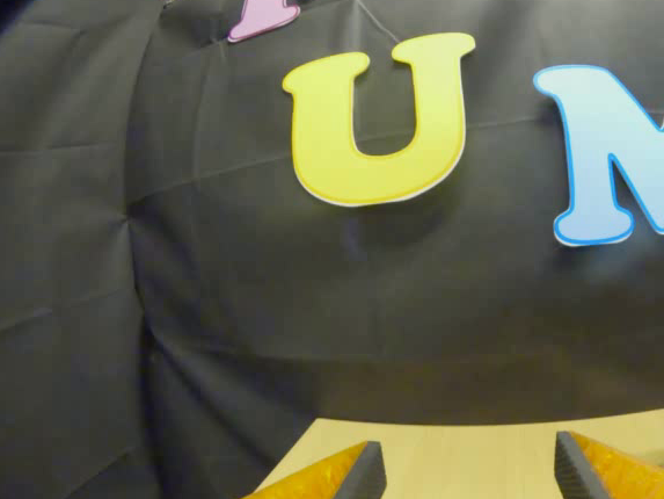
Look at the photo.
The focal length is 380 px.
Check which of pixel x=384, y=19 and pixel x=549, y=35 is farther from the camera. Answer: pixel x=384, y=19
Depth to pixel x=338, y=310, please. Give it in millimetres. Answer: 650 mm
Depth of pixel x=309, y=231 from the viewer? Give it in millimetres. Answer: 664 mm
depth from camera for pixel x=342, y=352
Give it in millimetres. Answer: 655 mm
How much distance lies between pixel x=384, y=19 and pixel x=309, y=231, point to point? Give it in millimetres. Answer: 499 mm
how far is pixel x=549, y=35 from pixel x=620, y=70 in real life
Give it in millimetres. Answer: 146 mm
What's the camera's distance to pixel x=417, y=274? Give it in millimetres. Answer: 586 mm
